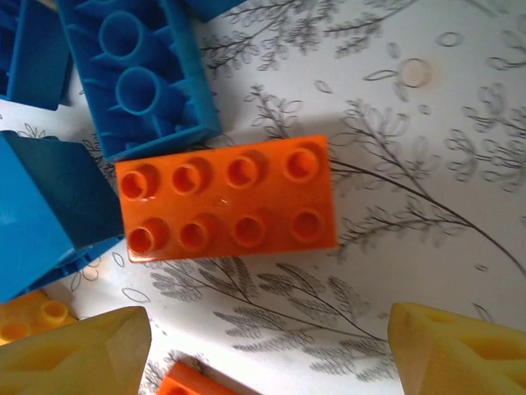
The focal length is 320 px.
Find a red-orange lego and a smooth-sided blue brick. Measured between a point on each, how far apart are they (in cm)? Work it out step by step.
Red-orange lego: pixel (255, 197), depth ≈ 9.0 cm
Smooth-sided blue brick: pixel (61, 220), depth ≈ 8.8 cm
Difference across the image ≈ 5.4 cm
Depth difference = 9.0 − 8.8 = 0.2 cm
Total distance = √(difference across the image² + depth difference²) = √(5.4² + 0.2²) = 5.4 cm
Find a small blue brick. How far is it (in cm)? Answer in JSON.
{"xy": [35, 65], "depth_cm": 10.1}
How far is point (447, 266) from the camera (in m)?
0.102
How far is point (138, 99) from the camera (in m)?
0.094
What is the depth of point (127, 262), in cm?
12.0
